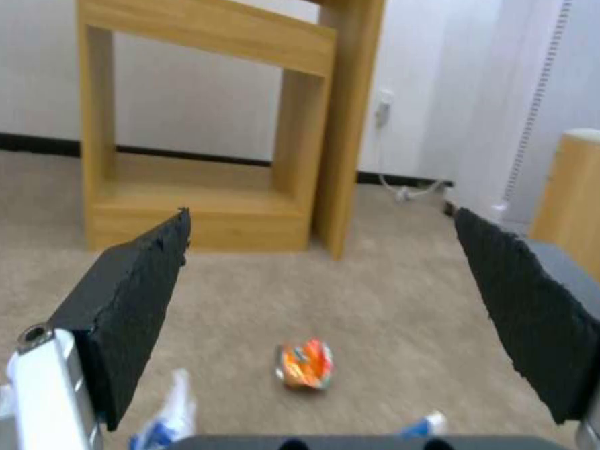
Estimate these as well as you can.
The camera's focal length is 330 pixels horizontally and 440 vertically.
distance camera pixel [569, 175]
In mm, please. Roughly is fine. 974 mm
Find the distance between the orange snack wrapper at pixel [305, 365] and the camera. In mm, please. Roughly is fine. 569 mm
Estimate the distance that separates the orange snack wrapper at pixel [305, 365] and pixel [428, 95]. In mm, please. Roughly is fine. 1502 mm
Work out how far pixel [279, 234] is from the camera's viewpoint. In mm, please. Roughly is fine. 944 mm
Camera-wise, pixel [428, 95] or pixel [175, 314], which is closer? Pixel [175, 314]
